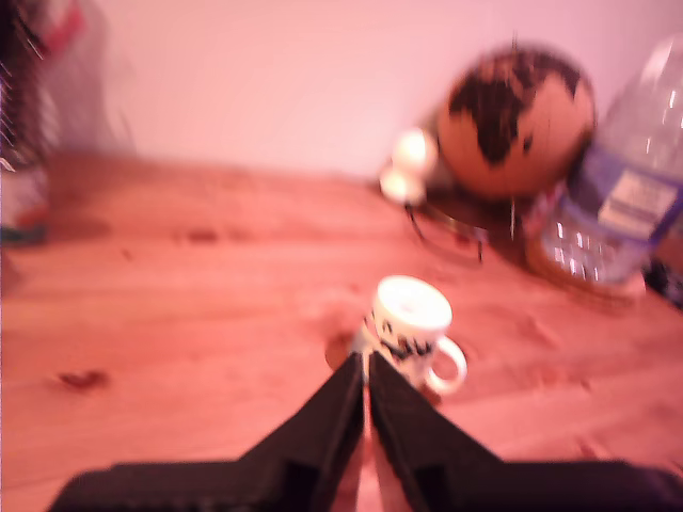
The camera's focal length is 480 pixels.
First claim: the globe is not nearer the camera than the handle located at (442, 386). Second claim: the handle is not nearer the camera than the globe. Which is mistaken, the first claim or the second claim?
the second claim

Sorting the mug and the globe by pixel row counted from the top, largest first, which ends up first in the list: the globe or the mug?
the mug

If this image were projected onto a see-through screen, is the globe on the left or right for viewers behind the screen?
left

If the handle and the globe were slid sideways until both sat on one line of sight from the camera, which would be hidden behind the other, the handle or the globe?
the globe

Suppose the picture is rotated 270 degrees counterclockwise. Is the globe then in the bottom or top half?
bottom

